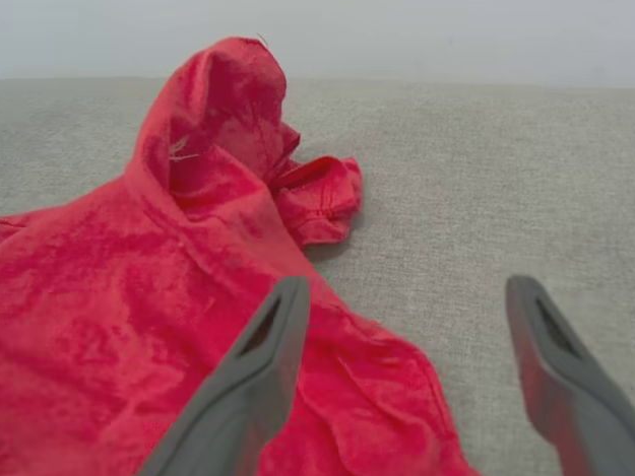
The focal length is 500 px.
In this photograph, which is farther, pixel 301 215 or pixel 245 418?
pixel 301 215

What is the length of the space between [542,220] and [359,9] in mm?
404

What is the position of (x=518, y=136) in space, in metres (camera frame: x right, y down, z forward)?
(0.128, -0.066, 0.305)

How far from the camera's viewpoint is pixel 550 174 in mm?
268

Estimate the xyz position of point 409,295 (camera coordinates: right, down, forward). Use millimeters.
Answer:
(41, 26, 218)

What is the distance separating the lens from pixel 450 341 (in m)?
0.20

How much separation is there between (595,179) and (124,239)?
0.803 ft

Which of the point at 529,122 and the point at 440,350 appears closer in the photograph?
the point at 440,350

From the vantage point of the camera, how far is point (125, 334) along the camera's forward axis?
21.7 centimetres

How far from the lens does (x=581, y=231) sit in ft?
0.75

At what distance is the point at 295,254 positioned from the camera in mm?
218

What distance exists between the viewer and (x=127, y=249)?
0.24 m

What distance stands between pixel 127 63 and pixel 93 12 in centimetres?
6.7

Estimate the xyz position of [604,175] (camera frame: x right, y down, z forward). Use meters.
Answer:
(0.161, -0.037, 0.261)

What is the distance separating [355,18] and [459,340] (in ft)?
1.53

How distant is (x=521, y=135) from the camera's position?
0.31 m

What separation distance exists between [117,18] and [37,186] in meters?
0.42

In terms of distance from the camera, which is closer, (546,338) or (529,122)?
(546,338)

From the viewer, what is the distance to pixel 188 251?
0.718ft

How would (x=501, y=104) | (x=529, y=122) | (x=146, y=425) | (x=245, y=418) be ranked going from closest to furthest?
1. (x=245, y=418)
2. (x=146, y=425)
3. (x=529, y=122)
4. (x=501, y=104)

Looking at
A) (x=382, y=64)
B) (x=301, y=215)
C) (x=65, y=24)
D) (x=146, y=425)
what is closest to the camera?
(x=146, y=425)

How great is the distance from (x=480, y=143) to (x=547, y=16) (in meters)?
0.29

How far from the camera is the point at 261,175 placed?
26.2 cm
